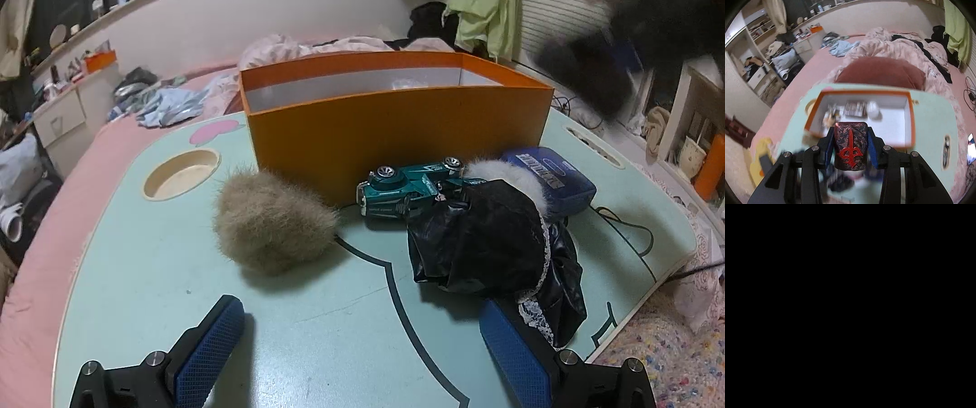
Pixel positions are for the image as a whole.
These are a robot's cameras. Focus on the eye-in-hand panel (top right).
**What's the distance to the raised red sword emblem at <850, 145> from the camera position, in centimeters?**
9.6 centimeters

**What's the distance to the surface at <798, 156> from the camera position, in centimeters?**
6.7 centimeters

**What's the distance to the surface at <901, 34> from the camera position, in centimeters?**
75.5 centimeters

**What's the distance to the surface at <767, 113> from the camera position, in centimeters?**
130.8 centimeters

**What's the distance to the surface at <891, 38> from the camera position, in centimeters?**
70.9 centimeters

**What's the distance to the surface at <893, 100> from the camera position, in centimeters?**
22.9 centimeters

